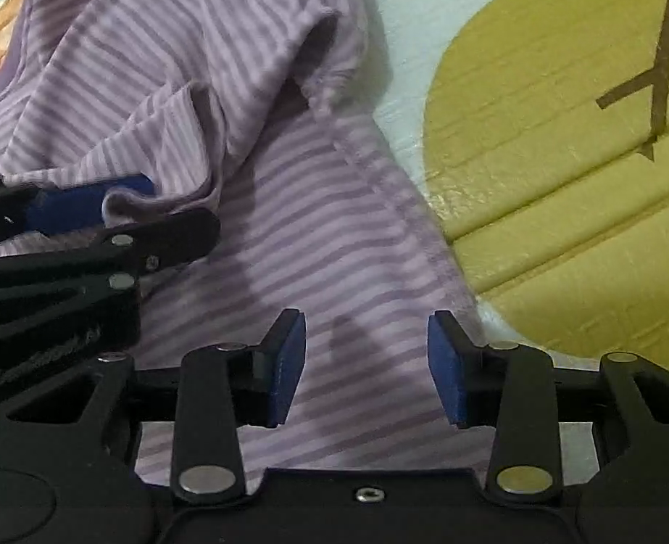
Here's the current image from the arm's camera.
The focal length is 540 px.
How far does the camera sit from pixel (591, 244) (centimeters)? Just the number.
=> 19.0
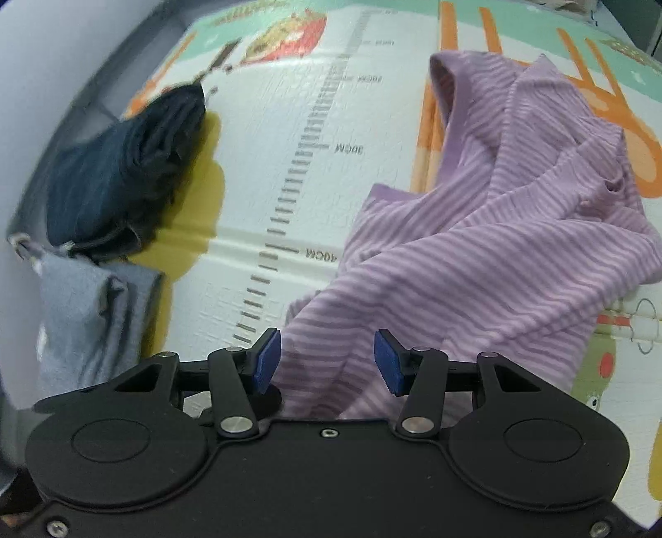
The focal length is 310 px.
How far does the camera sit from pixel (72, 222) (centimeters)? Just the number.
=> 27.2
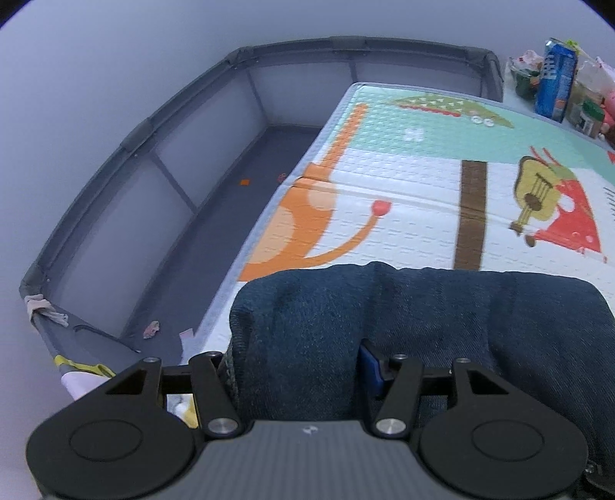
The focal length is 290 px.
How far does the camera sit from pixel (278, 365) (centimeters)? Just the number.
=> 11.2
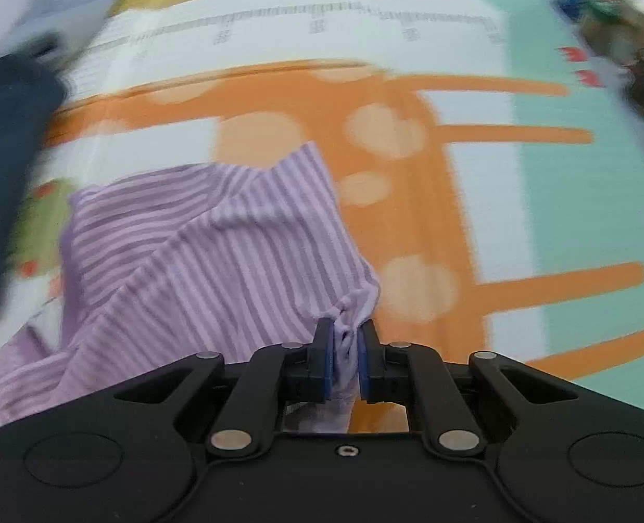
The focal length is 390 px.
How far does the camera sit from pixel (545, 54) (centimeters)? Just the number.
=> 34.7
